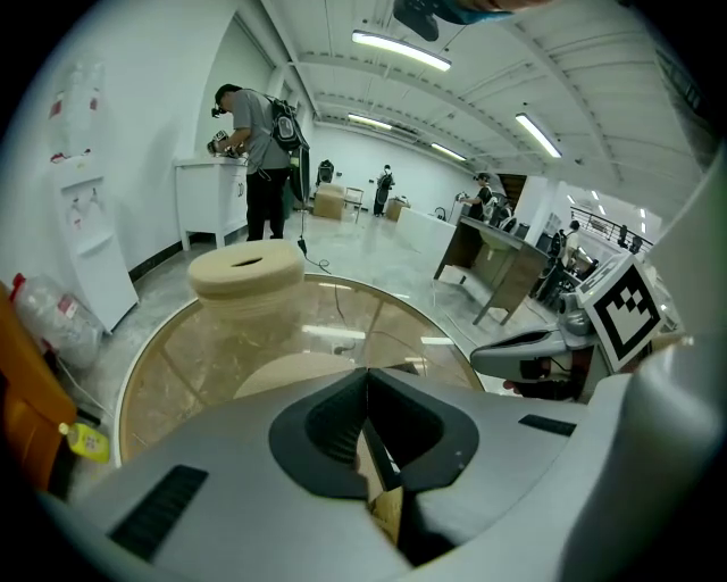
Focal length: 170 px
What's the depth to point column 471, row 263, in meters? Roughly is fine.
1.87 meters
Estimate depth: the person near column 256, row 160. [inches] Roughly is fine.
35 inches
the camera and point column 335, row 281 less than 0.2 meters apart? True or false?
false
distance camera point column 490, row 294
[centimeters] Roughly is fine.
141 centimeters
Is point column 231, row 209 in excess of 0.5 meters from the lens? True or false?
true
